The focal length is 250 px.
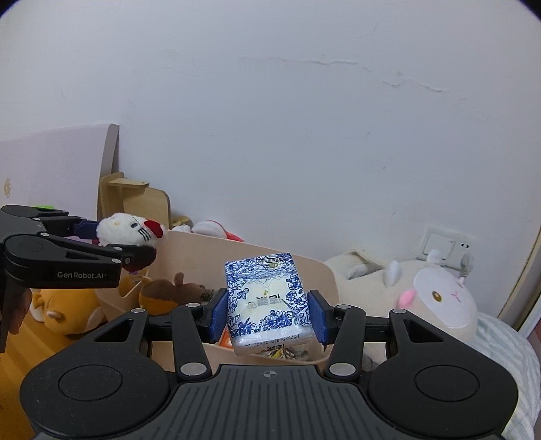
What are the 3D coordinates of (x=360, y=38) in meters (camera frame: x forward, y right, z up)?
(0.359, 0.178, 0.394)

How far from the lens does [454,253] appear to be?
0.483m

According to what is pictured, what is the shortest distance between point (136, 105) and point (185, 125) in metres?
0.166

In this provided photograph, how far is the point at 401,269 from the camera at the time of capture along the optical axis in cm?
34.6

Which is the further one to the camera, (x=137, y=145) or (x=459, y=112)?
(x=137, y=145)

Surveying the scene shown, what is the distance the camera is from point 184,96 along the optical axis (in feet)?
1.580

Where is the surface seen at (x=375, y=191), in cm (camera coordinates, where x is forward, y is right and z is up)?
(48.4, 21.6, 9.6)

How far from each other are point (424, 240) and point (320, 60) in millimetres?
443

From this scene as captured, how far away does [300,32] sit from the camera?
380mm

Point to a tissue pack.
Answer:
(267, 298)

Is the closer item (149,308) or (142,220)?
(142,220)

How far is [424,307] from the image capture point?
0.919 feet

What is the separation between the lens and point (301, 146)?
0.481 m

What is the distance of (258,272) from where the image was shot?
0.469ft

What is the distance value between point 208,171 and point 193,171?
0.039m

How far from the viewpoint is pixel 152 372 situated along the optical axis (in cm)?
5.2

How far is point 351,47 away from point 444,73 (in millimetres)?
204

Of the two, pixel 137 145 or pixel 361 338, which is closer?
pixel 361 338
